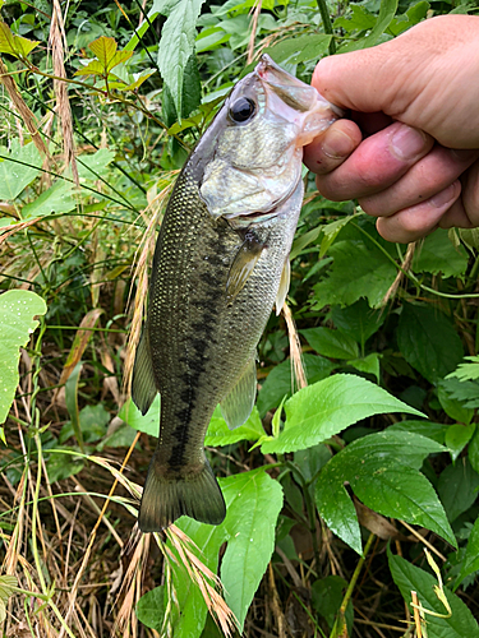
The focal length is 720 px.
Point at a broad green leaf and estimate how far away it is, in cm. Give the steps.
Location: (331, 411)
Edge pixels: (262, 445), (385, 391)
Size in the image = √((385 - 262)² + (445 - 391)²) = 134 px
Physical size ≈ 8.0 cm
Distance = focal length · physical size / size in the image = 720 · 8.0 / 134 = 43.0 cm
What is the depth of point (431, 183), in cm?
41.4
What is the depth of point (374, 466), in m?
0.448
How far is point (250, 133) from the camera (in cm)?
38.9
